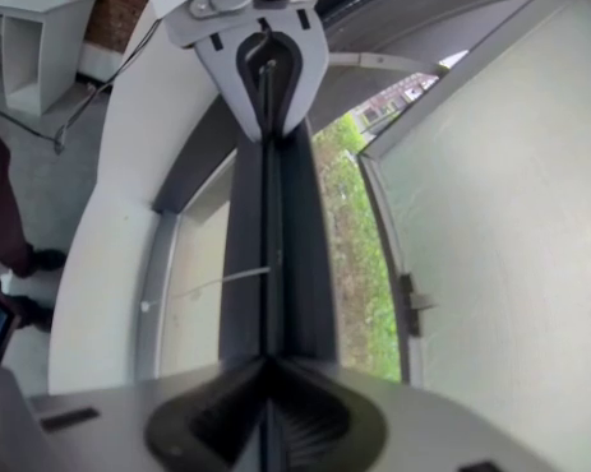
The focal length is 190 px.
How far is the spot at pixel (x=272, y=176) from where the picture was taken? Answer in a sentence.
Answer:
From the viewpoint of this photo, the spot at pixel (x=272, y=176) is 161 millimetres away.
Figure out whether the spot at pixel (x=193, y=97) or the spot at pixel (x=374, y=160) is nearer the camera. Answer in a sentence.
Answer:
Between the spot at pixel (x=374, y=160) and the spot at pixel (x=193, y=97), the one more in the foreground is the spot at pixel (x=193, y=97).
camera distance: the spot at pixel (x=156, y=200) less than the spot at pixel (x=420, y=313)? Write 1 for yes and 0 for no.
Answer:
0
Could you estimate how far the spot at pixel (x=295, y=288) is from the camera? Answer in a sentence.
Answer:
Along the camera's viewing axis, the spot at pixel (x=295, y=288) is 126 millimetres out.
